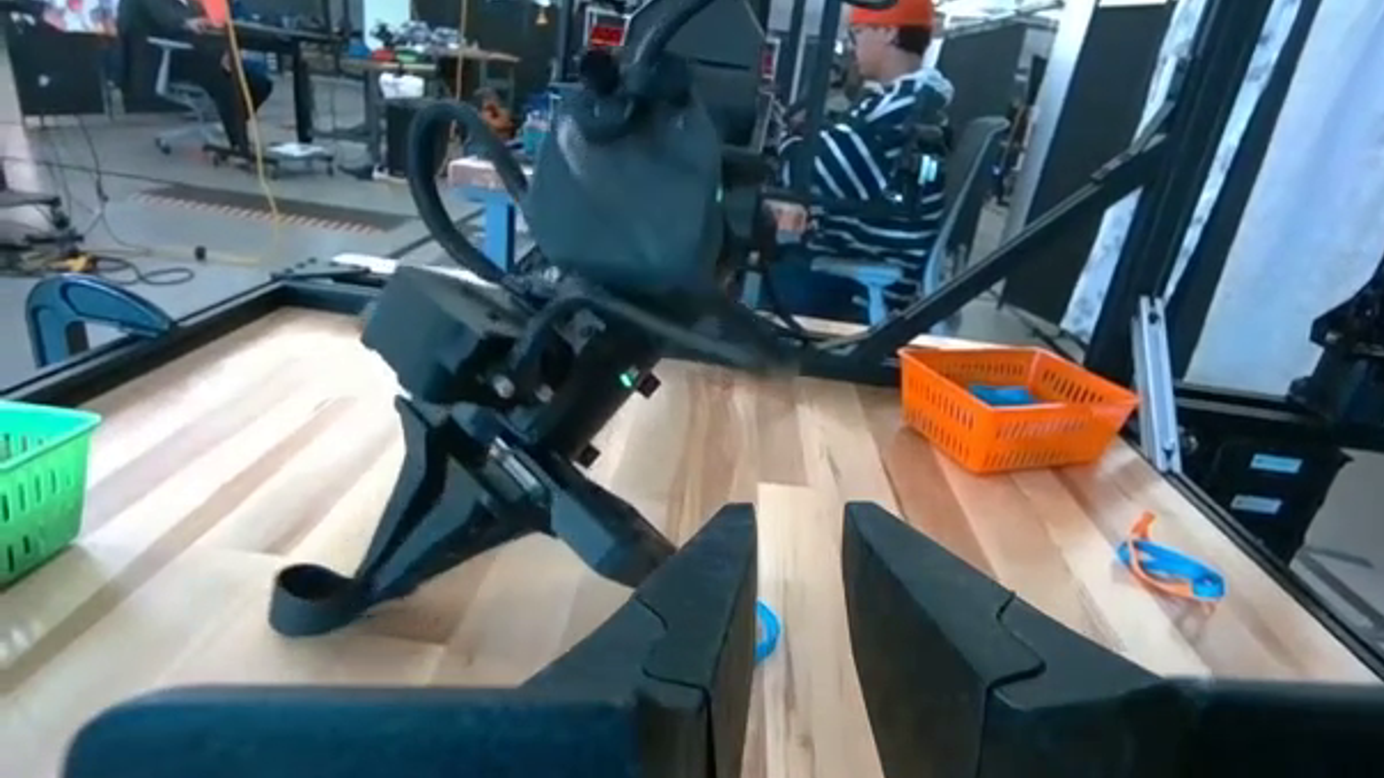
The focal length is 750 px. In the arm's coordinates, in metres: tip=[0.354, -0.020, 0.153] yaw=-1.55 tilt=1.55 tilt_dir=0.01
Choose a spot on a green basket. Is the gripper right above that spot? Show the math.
Green basket: pixel (42, 430)
Going straight down, the gripper lands: below the image
Gap right in the image ≈ -0.298 m
Gap up in the image ≈ 0.197 m
Image right, in the arm's axes = (cos(yaw), sin(yaw)) = (cos(-1.55), sin(-1.55)) = (0.021, -1.000)
Image up, in the arm's axes = (-sin(yaw), cos(yaw)) = (1.000, 0.021)
Move = gap right × image right + gap up × image up = -0.298 × (0.021, -1.000) + 0.197 × (1.000, 0.021) = (0.191, 0.302) m
Target = tip + move = (0.354, -0.020) + (0.191, 0.302) = (0.545, 0.282) m
Distance to move = √(0.191² + 0.302²) = 0.357 m
Lined up (within 0.02 m)? 0.357 ≥ 0.02, so no
